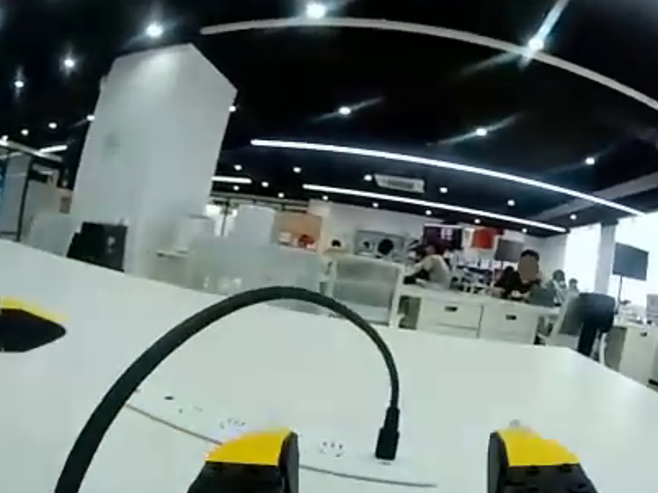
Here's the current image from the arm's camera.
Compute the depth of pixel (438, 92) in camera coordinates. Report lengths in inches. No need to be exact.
134 inches

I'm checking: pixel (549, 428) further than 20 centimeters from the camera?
yes

